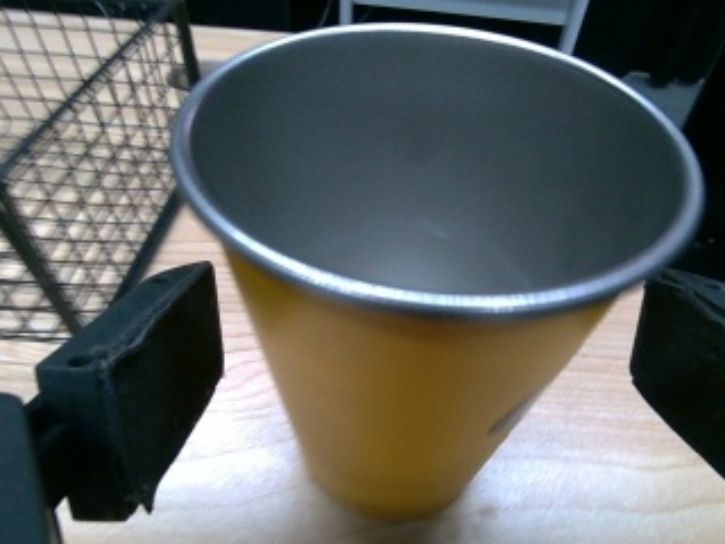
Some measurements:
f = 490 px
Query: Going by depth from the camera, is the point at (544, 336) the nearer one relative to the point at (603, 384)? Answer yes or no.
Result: yes
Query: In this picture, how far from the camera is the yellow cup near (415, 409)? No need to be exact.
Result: I'd say 8 cm.
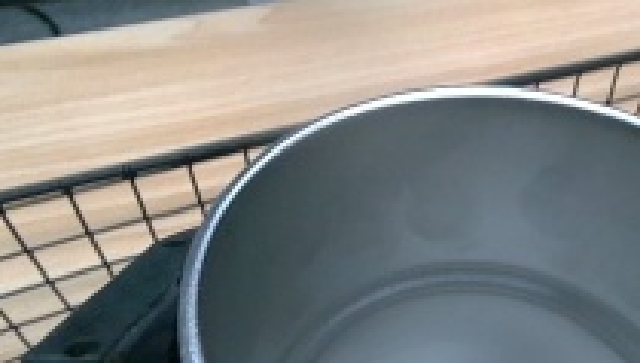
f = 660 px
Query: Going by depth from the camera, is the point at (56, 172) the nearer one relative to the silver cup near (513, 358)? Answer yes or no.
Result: no
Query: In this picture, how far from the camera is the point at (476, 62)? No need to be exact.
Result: I'd say 29 cm.
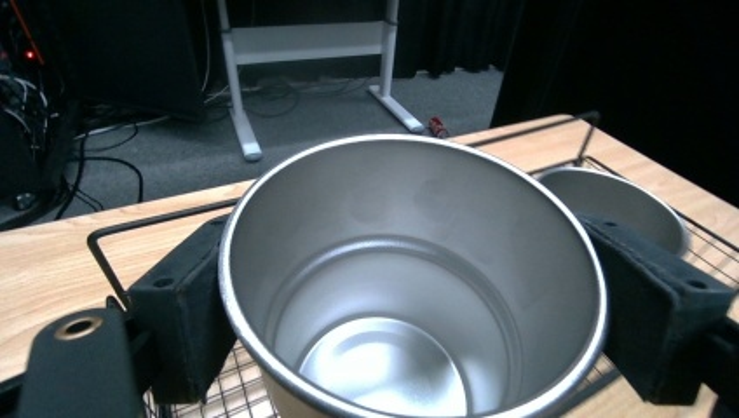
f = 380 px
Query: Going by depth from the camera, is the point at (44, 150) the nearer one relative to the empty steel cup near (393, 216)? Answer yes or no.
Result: no
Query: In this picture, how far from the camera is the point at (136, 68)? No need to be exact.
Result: I'd say 140 cm.
